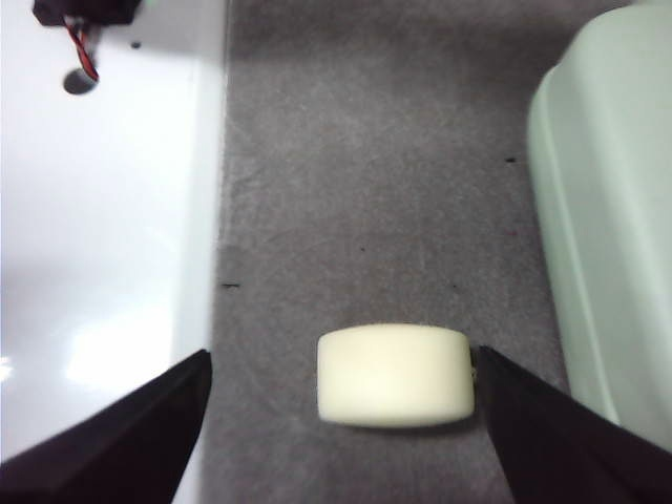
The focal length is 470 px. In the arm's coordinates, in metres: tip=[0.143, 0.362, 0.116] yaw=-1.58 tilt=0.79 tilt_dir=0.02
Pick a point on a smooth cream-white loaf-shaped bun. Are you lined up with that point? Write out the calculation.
Smooth cream-white loaf-shaped bun: at (394, 374)
Where the gripper would land if lowered vertically: (350, 392)
Error right in the image ~ 0.016 m
Error up in the image ~ 0.006 m
Image right, in the arm's axes = (cos(yaw), sin(yaw)) = (cos(-1.58), sin(-1.58)) = (-0.009, -1.000)
Image up, in the arm's axes = (-sin(yaw), cos(yaw)) = (1.000, -0.009)
Move = error right * image right + error up * image up = 0.016 * (-0.009, -1.000) + 0.006 * (1.000, -0.009) = (0.006, -0.016) m
Target = tip + move = (0.143, 0.362) + (0.006, -0.016) = (0.149, 0.346) m
Length of the move = sqrt(0.006**2 + (-0.016)**2) = 0.017 m
Lined up (within 0.02 m)? 0.017 < 0.02, so yes
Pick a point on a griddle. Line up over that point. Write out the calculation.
Griddle: at (614, 210)
Where the gripper would land if lowered vertically: (350, 392)
Error right in the image ~ 0.082 m
Error up in the image ~ 0.049 m
Image right, in the arm's axes = (cos(yaw), sin(yaw)) = (cos(-1.58), sin(-1.58)) = (-0.009, -1.000)
Image up, in the arm's axes = (-sin(yaw), cos(yaw)) = (1.000, -0.009)
Move = error right * image right + error up * image up = 0.082 * (-0.009, -1.000) + 0.049 * (1.000, -0.009) = (0.048, -0.082) m
Target = tip + move = (0.143, 0.362) + (0.048, -0.082) = (0.191, 0.280) m
Length of the move = sqrt(0.048**2 + (-0.082)**2) = 0.095 m
Lined up to begin with (within 0.02 m)? 0.095 >= 0.02, so no
